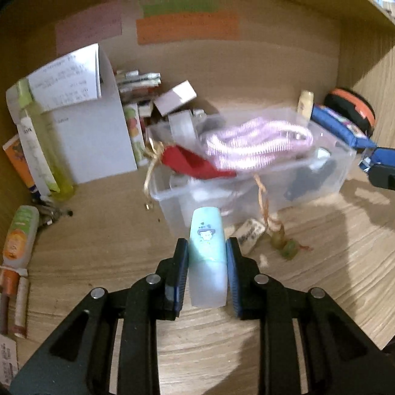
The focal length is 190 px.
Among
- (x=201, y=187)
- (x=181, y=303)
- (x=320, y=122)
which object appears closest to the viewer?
(x=181, y=303)

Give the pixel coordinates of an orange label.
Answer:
(19, 237)

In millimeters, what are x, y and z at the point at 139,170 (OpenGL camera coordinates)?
(-100, 47, -308)

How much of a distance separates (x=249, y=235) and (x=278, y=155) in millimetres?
86

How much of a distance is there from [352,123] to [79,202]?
58.1cm

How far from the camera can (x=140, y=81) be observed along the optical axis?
0.822ft

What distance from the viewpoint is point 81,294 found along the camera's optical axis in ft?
0.50

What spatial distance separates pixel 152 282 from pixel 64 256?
0.19m

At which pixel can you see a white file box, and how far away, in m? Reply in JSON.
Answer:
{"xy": [93, 143], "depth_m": 0.258}

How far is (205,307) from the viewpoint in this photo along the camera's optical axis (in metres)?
0.10

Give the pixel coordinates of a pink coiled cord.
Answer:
(257, 141)

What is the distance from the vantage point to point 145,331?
1.93 inches

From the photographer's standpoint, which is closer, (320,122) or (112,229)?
(112,229)

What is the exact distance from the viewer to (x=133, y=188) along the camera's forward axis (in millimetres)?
272

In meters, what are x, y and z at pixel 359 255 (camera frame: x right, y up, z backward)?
(0.194, -0.071, -0.153)

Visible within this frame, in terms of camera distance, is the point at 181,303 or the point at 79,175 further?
the point at 79,175

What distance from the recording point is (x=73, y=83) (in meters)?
0.16

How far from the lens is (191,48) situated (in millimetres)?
285

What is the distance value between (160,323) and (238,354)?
0.236ft

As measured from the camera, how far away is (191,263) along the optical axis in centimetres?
11.0

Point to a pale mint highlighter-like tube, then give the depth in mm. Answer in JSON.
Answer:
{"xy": [207, 243], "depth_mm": 115}

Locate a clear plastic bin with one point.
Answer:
(321, 175)
